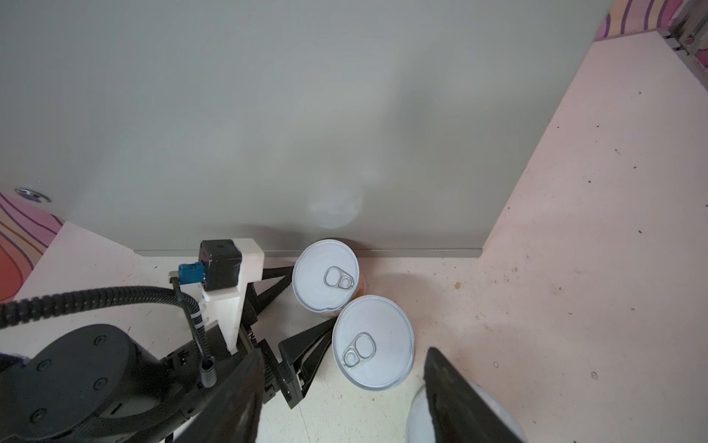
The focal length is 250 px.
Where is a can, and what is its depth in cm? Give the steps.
Pixel: (372, 334)
Edge pixels: (332, 339), (413, 346)
Span in the image = √((413 - 332)² + (346 - 339)²) = 81 px
Actual span ≈ 7.4 cm
Depth = focal length · actual span / span in the image = 250 · 7.4 / 81 = 22.8 cm
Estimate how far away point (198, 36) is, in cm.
12.0
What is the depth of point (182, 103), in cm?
15.3
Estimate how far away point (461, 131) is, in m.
0.150
